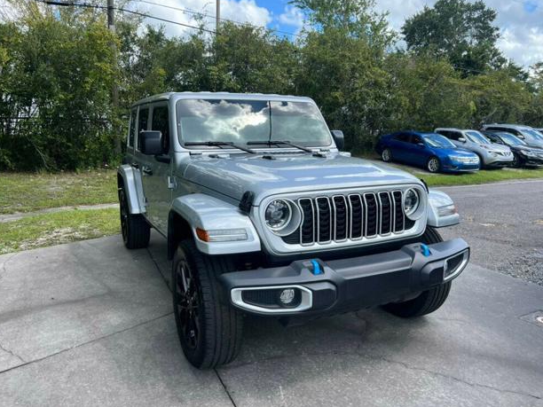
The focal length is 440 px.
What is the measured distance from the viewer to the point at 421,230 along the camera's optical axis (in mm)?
3239

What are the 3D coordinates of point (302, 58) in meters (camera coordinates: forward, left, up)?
(17.78, -1.24, 5.91)

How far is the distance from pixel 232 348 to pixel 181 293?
60cm

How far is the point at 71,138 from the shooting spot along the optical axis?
1225cm

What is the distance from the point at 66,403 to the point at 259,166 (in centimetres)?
203

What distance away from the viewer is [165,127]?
4156mm

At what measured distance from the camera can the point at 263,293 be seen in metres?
2.51

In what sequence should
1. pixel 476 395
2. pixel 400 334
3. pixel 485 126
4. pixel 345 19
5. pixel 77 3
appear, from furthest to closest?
pixel 345 19 > pixel 485 126 > pixel 77 3 > pixel 400 334 > pixel 476 395

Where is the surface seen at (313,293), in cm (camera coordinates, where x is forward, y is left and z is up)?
(249, -24, -51)

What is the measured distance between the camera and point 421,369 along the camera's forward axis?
3062 mm

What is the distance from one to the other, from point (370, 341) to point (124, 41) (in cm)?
1423

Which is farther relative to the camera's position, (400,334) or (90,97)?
(90,97)

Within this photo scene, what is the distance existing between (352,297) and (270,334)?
1152 millimetres

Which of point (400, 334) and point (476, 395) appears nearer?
point (476, 395)

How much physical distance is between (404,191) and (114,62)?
449 inches

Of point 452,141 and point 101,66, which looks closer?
point 101,66

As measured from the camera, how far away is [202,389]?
280 centimetres

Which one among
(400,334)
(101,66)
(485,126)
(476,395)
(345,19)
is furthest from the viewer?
(345,19)

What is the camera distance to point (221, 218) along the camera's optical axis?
8.85ft

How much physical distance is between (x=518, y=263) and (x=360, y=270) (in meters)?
3.93

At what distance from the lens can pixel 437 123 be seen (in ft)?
68.3

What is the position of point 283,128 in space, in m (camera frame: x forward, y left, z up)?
(4.34, -0.12, 0.75)

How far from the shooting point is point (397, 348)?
3342 millimetres
